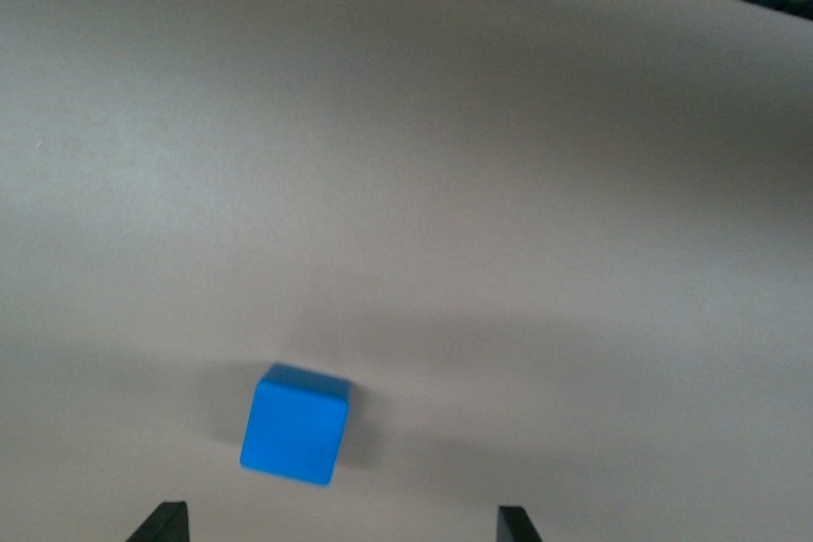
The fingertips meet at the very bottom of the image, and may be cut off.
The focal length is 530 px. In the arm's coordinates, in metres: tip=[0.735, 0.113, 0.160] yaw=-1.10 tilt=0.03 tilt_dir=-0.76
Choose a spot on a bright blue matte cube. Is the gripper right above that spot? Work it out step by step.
Bright blue matte cube: pixel (300, 409)
Where the gripper would land: (355, 393)
Error right in the image ≈ -0.029 m
Error up in the image ≈ 0.003 m
Image right, in the arm's axes = (cos(yaw), sin(yaw)) = (cos(-1.10), sin(-1.10)) = (0.454, -0.891)
Image up, in the arm's axes = (-sin(yaw), cos(yaw)) = (0.891, 0.454)
Move = error right · image right + error up · image up = -0.029 · (0.454, -0.891) + 0.003 · (0.891, 0.454) = (-0.010, 0.027) m
New position = tip + move = (0.735, 0.113) + (-0.010, 0.027) = (0.725, 0.140) m
Length of the move = √((-0.010)² + 0.027²) = 0.029 m
Lined up (within 0.02 m)? 0.029 ≥ 0.02, so no
